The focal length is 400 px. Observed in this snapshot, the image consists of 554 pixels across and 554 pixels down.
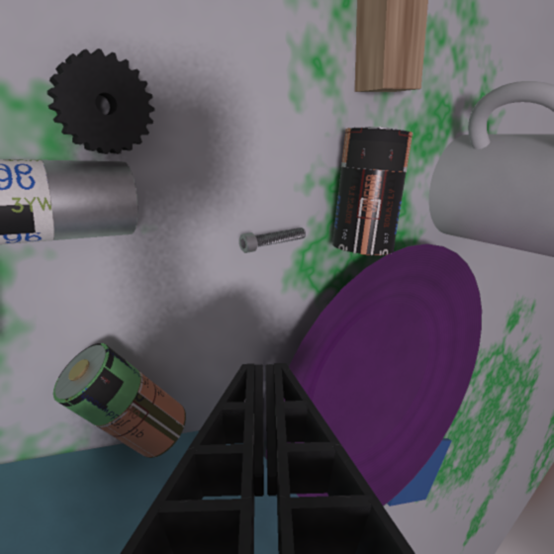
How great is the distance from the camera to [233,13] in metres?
0.16

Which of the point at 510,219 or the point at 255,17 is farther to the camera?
the point at 510,219

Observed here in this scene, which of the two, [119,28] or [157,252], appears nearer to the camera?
[119,28]

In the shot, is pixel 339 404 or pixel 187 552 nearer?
pixel 187 552

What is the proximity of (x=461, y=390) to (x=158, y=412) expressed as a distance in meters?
0.27

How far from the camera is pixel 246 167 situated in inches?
7.24

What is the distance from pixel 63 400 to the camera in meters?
0.14

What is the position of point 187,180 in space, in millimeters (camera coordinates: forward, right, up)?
(170, -38, 41)

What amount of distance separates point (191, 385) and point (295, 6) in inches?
7.17

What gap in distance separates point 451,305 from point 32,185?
0.904 feet

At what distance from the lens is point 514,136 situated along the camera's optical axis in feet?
0.79

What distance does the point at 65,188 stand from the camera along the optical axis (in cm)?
12.3

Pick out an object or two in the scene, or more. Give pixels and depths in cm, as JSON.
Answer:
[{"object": "mug", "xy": [499, 178], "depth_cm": 22.9}, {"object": "battery", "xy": [120, 401], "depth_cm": 15.2}, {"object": "block", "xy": [390, 45], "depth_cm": 18.6}, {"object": "bolt", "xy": [269, 238], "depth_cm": 19.4}, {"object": "gear", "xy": [112, 87], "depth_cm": 13.5}, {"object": "plate", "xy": [394, 361], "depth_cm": 29.1}]

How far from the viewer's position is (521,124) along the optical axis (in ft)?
1.01

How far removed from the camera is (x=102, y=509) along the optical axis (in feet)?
0.48

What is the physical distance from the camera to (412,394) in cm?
31.8

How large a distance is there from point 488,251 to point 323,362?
18.8 cm

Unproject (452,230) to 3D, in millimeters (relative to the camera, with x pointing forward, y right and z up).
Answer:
(270, 119, 32)
